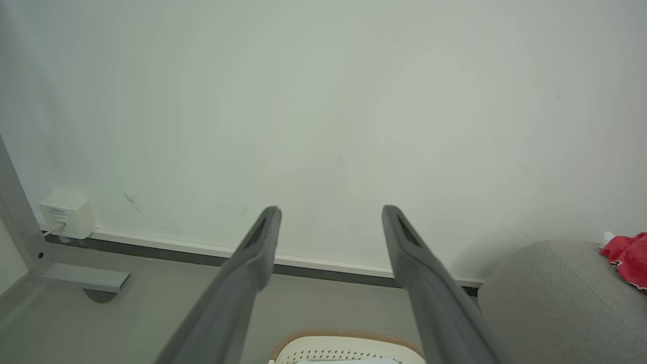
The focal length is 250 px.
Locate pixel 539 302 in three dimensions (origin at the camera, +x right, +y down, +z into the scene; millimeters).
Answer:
(427, 237, 465)

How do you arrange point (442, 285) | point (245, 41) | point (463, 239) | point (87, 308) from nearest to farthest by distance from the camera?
point (442, 285)
point (245, 41)
point (87, 308)
point (463, 239)

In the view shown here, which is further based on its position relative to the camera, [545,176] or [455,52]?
[545,176]

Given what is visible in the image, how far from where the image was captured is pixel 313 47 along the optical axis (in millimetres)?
459

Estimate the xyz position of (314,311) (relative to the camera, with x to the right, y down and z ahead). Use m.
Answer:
(-0.024, 0.336, 0.635)

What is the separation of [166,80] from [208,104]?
85mm

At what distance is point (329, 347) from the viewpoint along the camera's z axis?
0.447 meters

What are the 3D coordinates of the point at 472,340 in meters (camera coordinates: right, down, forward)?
(0.033, 0.035, 0.053)

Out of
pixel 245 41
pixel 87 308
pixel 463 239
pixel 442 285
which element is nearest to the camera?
pixel 442 285

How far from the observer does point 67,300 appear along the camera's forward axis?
0.524m

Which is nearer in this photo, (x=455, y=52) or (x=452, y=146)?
(x=455, y=52)

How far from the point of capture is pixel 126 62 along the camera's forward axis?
46.1cm

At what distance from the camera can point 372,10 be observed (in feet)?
1.425

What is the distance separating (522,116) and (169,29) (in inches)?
27.79

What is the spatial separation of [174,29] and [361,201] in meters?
0.501

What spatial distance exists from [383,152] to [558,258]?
1.372ft

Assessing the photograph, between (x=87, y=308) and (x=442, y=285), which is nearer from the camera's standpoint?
(x=442, y=285)

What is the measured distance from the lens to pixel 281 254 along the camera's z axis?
684 mm

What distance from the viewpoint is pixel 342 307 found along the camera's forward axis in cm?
66.2

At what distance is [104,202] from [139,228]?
0.101 m

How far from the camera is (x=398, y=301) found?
71.8 cm

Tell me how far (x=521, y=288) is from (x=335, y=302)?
43.4cm

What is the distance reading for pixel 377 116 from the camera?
517 millimetres
